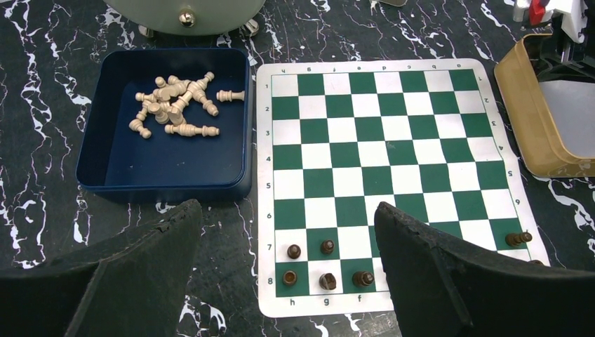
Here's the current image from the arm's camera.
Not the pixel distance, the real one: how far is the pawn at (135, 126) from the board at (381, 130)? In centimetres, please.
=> 32.2
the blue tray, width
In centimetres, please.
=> 19.0
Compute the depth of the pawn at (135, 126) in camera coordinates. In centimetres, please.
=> 38.9
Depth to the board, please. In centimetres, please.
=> 40.4
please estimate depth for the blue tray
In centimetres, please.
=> 38.2
